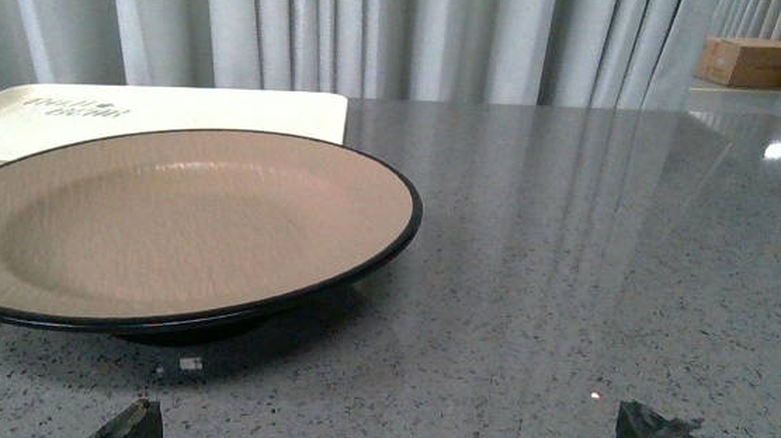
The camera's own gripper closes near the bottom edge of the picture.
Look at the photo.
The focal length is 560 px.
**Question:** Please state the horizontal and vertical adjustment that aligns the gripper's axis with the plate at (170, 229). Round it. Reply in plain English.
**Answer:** The gripper should go 9cm left and 5cm down.

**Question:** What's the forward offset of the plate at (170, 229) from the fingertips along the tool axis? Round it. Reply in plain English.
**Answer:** About 20cm, forward only.

